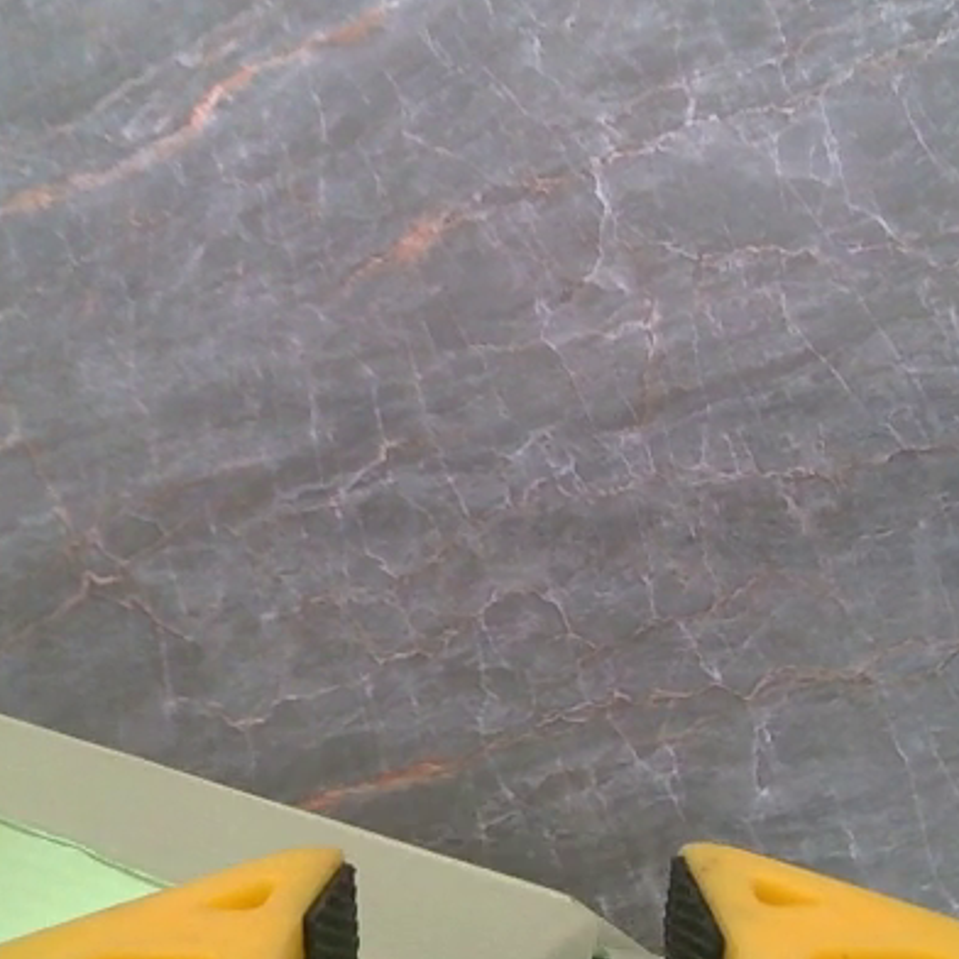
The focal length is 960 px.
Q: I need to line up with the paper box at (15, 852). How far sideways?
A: 78 millimeters to the left.
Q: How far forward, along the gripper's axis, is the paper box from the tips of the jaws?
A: 44 millimeters.
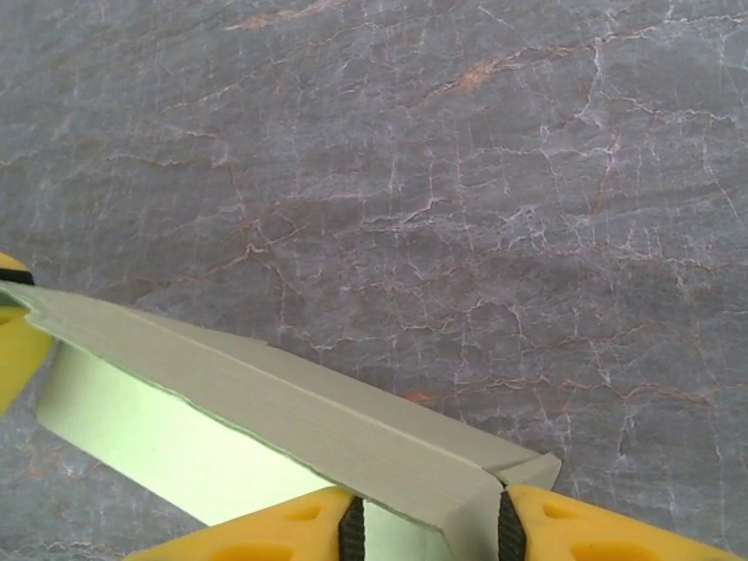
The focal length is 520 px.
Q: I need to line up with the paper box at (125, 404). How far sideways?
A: 85 millimeters to the left.
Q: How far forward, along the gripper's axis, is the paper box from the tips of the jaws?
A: 49 millimeters.
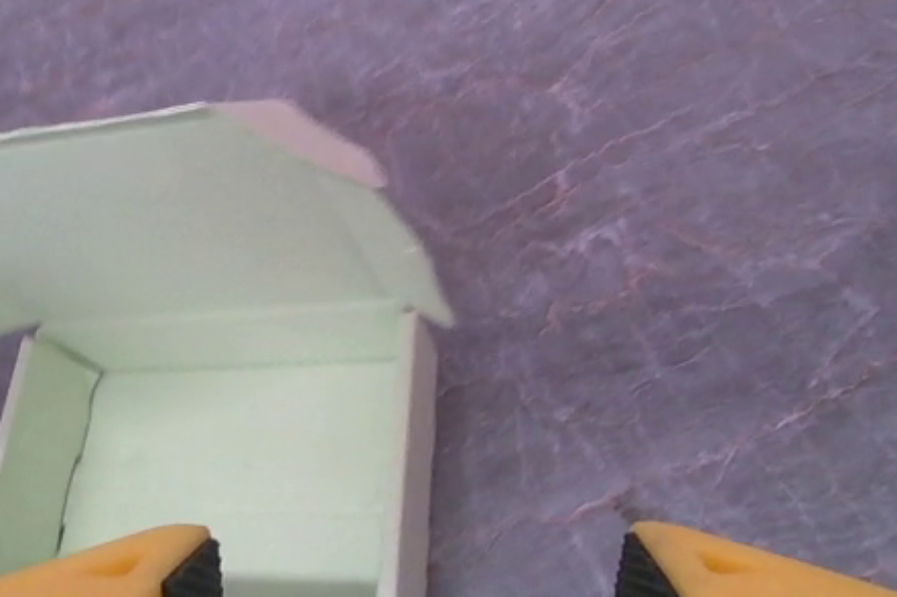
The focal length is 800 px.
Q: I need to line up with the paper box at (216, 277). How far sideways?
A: 64 millimeters to the left.
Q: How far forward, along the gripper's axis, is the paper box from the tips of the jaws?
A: 155 millimeters.
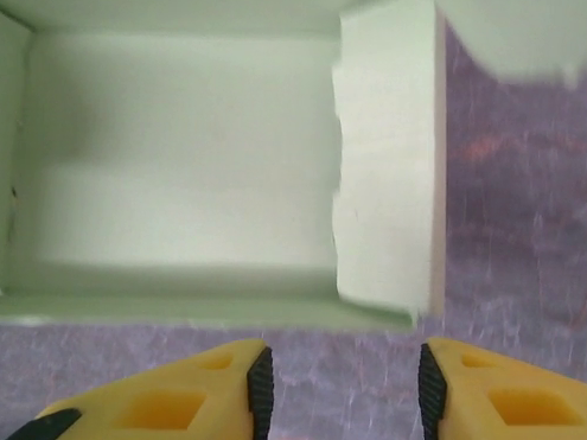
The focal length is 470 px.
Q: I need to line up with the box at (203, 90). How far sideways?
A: 52 millimeters to the left.
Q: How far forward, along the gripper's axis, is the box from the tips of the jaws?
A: 100 millimeters.
